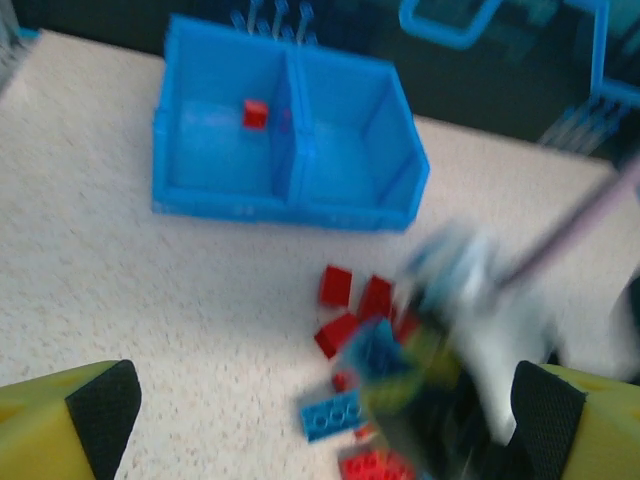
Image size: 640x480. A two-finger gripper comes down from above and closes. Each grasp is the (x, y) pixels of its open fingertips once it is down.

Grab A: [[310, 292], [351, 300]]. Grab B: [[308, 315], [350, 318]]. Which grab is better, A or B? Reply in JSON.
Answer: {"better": "A", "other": "slips"}

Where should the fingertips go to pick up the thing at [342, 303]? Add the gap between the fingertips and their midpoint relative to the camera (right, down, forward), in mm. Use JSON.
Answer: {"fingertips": [[309, 285], [354, 298]], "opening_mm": 55, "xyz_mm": [14, 61, 452]}

